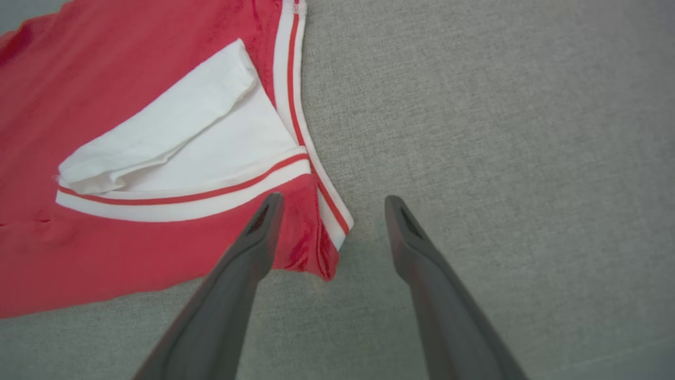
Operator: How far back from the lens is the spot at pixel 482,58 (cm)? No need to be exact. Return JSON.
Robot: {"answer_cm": 14}
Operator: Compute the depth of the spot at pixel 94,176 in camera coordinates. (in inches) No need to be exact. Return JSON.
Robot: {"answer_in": 6}
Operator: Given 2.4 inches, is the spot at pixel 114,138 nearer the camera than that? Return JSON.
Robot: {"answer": false}
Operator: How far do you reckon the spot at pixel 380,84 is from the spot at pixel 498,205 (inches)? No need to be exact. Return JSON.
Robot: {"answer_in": 4}
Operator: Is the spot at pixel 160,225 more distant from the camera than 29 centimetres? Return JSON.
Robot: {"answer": false}
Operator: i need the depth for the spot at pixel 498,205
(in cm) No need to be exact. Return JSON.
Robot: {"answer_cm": 13}
